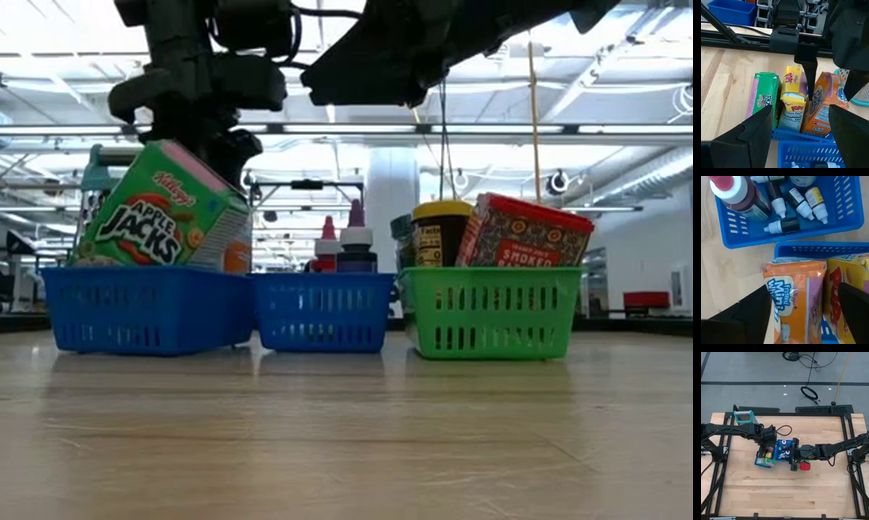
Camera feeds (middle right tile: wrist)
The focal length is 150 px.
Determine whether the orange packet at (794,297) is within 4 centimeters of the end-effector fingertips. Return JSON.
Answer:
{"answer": true}
